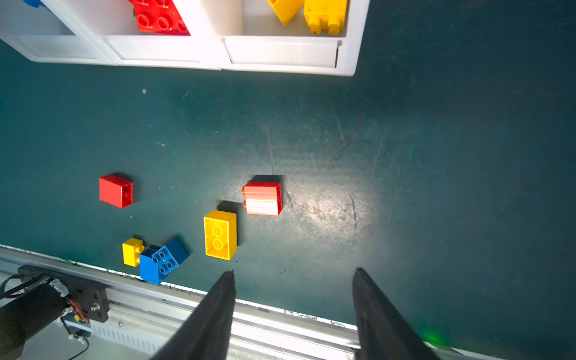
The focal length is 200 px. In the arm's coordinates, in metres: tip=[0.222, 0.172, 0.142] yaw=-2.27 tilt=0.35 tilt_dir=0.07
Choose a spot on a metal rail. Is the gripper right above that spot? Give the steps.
Metal rail: pixel (280, 314)
Where the gripper would land: (316, 190)
Gap right in the image ≈ -0.043 m
Gap up in the image ≈ -0.166 m
Image right, in the arm's axes = (cos(yaw), sin(yaw)) = (cos(-2.27), sin(-2.27)) = (-0.644, -0.765)
Image up, in the arm's axes = (-sin(yaw), cos(yaw)) = (0.765, -0.644)
Move = gap right × image right + gap up × image up = -0.043 × (-0.644, -0.765) + (-0.166) × (0.765, -0.644) = (-0.099, 0.140) m
New position = tip + move = (0.222, 0.172) + (-0.099, 0.140) = (0.123, 0.312) m
Distance to move = √((-0.099)² + 0.140²) = 0.171 m
Lined up (within 0.02 m)? 0.171 ≥ 0.02, so no
